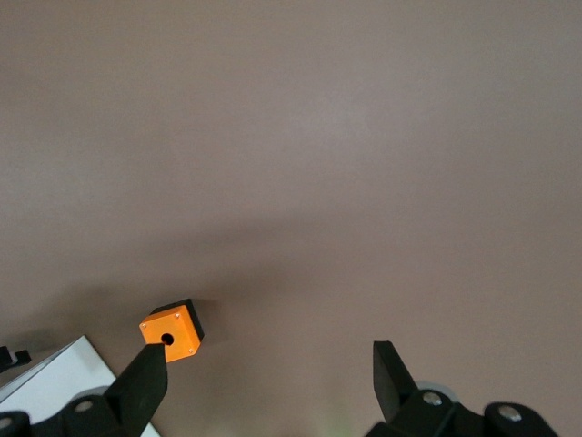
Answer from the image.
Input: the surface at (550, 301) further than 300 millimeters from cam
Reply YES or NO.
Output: YES
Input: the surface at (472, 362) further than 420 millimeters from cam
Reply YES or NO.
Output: YES
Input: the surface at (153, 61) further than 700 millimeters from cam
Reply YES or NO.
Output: NO
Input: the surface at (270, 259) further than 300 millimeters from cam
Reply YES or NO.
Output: YES
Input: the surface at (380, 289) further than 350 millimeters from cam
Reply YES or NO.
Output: YES
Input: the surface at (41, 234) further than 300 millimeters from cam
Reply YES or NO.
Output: YES
